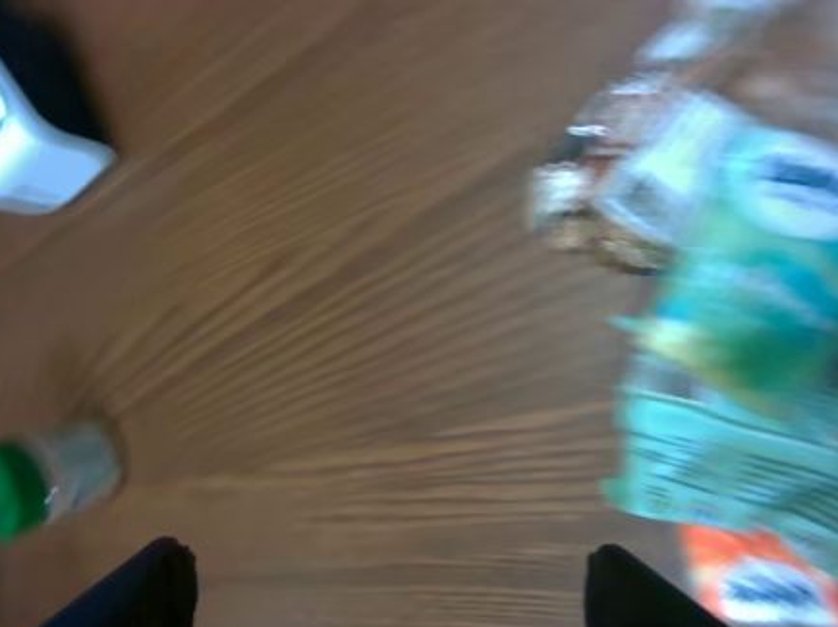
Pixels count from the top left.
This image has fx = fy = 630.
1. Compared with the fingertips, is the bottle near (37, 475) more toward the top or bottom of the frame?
top
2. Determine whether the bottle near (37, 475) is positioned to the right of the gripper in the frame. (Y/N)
N
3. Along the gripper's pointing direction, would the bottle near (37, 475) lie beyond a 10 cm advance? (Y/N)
Y
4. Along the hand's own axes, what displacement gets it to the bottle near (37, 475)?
left: 25.3 cm, down: 18.8 cm, forward: 27.7 cm
